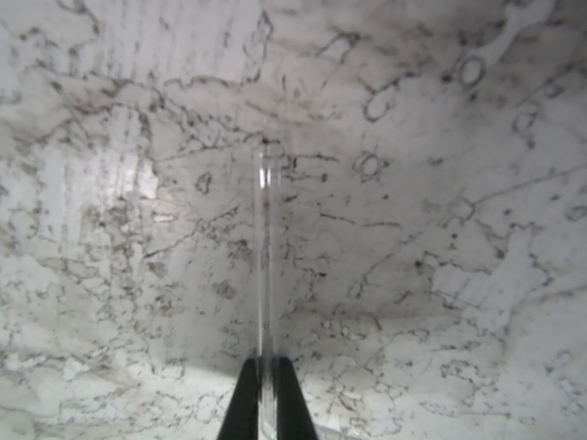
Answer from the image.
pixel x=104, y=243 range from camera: 7.1 centimetres.
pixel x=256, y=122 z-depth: 6.2 centimetres.
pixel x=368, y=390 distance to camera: 10.4 centimetres.
